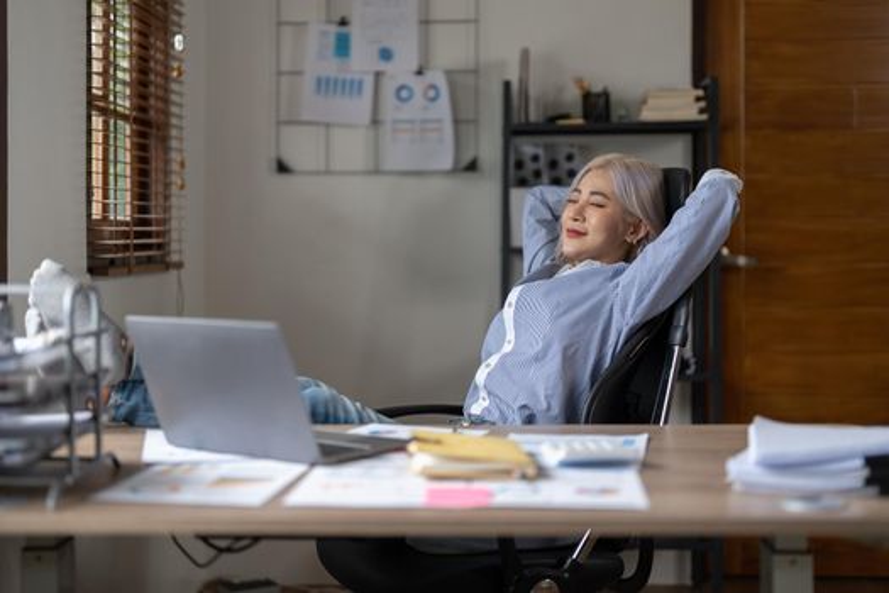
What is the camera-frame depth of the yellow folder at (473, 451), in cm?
166.7
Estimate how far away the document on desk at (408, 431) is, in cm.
208.0
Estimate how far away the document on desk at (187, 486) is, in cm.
163.3
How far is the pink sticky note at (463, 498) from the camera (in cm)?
155.1
